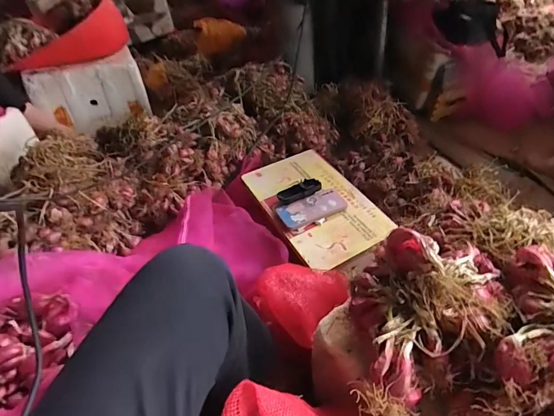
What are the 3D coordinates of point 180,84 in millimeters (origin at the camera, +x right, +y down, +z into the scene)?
(-387, -503, 1552)

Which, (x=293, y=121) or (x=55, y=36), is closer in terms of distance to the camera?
(x=293, y=121)

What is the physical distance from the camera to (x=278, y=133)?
1127mm

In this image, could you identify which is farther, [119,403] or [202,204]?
[202,204]

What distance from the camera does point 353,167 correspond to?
1.13 m

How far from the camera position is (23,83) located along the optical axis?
132.2cm

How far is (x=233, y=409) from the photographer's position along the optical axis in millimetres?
395

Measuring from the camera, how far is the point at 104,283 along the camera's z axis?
58.7 cm

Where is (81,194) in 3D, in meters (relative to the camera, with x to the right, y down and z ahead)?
(-0.445, -0.031, 0.897)

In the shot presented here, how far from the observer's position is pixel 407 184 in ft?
3.33

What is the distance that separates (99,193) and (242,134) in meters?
0.39

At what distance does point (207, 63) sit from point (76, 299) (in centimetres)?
122.3

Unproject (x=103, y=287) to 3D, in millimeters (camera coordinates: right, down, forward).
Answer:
(-259, 120, 583)

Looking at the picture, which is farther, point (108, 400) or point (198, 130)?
point (198, 130)

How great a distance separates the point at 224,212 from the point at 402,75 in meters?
0.94

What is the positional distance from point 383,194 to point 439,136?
0.63 metres

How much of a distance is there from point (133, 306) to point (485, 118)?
1.48 meters

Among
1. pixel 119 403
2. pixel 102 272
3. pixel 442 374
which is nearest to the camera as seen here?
pixel 119 403

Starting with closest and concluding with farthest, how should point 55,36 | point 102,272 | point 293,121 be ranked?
point 102,272 < point 293,121 < point 55,36

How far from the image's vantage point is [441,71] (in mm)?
1406

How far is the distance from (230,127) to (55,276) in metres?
0.58

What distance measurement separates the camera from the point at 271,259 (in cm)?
81.8

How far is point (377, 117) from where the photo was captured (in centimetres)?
123.3
